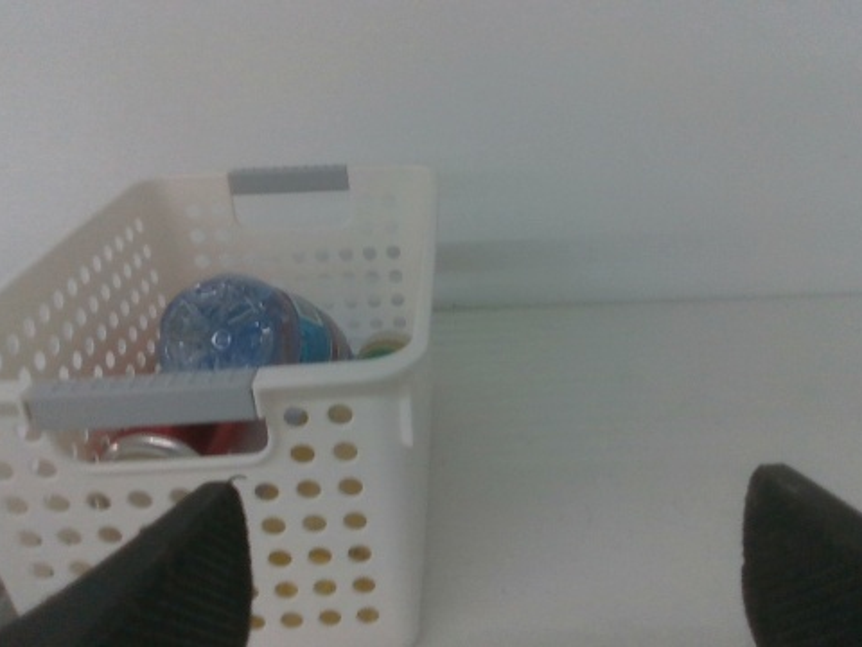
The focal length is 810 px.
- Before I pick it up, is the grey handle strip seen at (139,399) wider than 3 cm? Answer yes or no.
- no
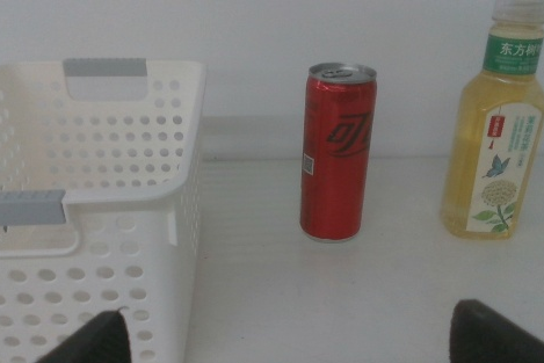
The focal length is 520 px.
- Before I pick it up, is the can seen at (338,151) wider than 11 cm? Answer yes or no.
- no
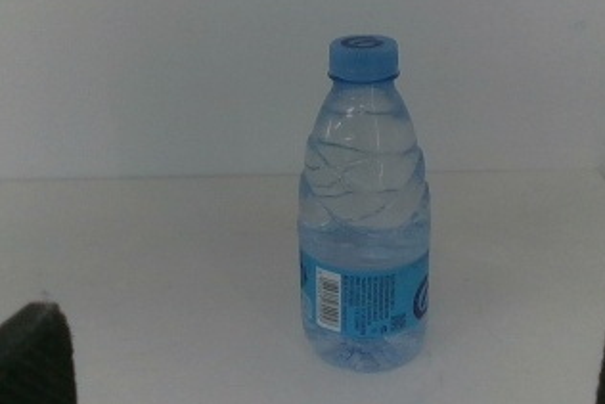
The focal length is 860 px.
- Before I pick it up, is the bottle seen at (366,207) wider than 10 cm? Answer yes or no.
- no
